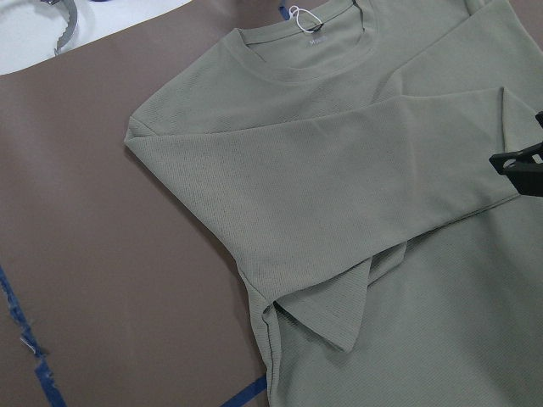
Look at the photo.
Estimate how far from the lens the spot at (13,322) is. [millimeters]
about 329mm
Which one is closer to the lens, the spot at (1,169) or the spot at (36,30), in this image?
the spot at (1,169)
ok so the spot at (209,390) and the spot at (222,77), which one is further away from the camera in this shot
the spot at (222,77)
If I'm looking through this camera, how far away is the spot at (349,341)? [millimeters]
about 348mm
